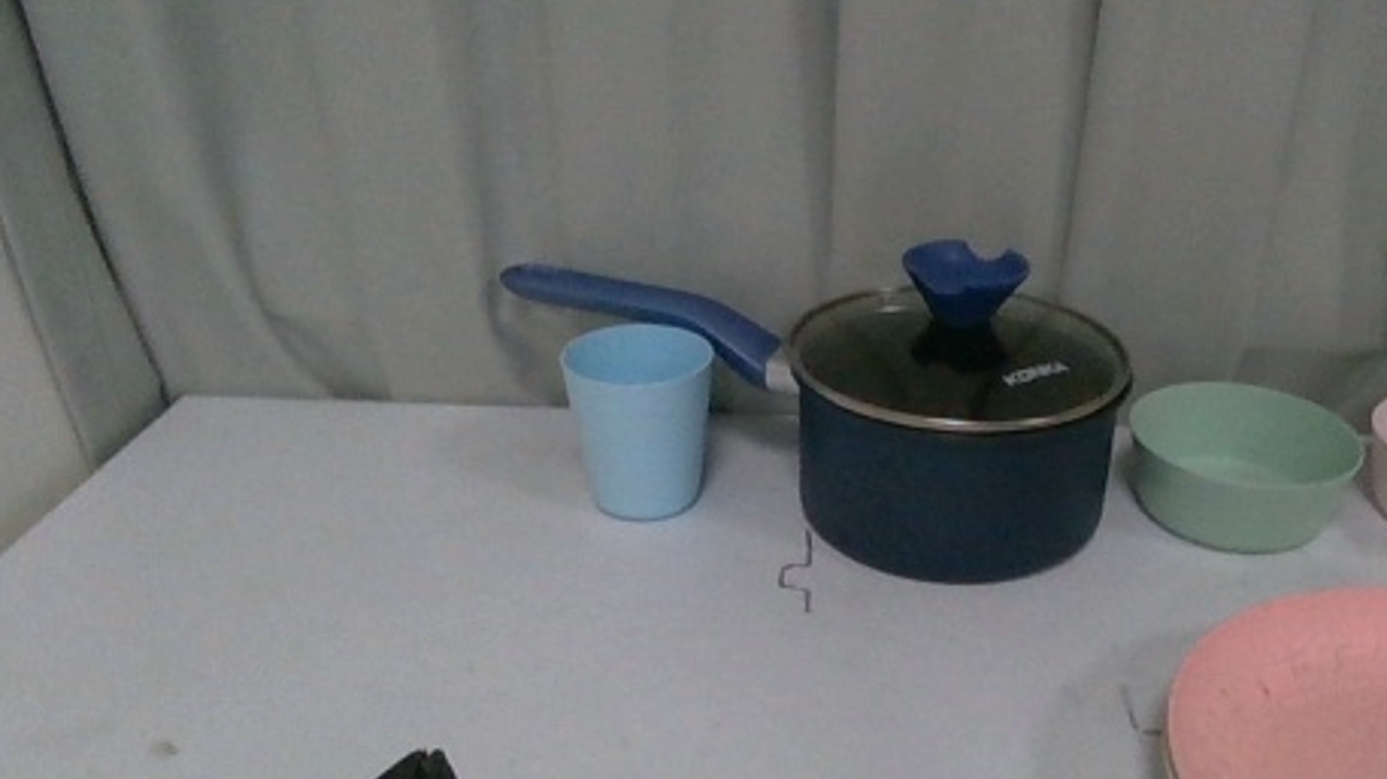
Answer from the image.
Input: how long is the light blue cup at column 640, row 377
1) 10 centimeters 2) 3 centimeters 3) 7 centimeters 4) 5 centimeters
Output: 1)
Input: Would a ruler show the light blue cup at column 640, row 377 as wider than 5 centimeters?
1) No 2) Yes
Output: 2)
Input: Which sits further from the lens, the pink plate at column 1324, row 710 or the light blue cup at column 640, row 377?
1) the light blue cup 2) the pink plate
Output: 1)
